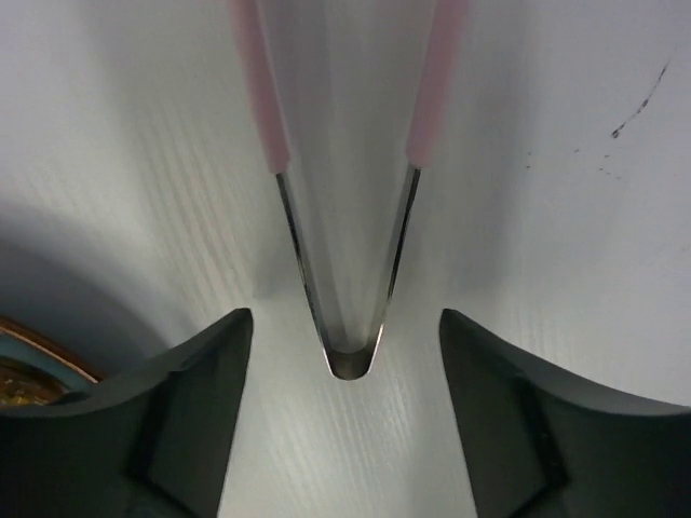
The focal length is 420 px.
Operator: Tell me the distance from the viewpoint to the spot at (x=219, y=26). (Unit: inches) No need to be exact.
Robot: 5in
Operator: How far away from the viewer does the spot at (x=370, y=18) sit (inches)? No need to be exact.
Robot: 5in
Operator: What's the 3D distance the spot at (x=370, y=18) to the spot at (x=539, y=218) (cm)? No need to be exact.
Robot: 8cm
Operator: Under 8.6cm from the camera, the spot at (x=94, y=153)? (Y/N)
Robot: N
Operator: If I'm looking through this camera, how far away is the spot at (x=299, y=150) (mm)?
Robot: 133mm
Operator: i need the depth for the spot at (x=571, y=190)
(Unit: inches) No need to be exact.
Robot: 6in
